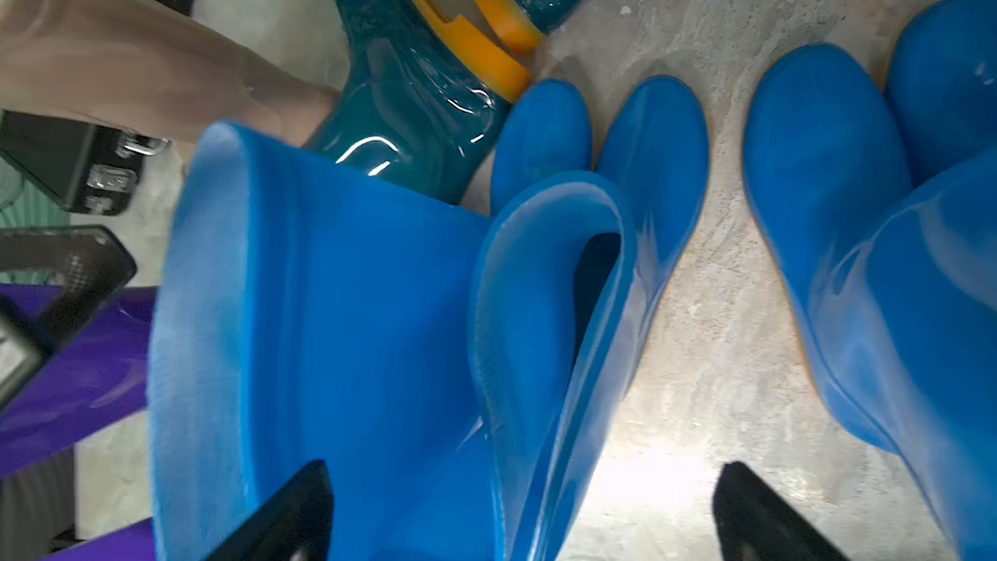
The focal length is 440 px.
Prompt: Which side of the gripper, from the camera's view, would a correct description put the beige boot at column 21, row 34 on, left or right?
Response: left

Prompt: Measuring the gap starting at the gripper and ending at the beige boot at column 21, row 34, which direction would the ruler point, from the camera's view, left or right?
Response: left

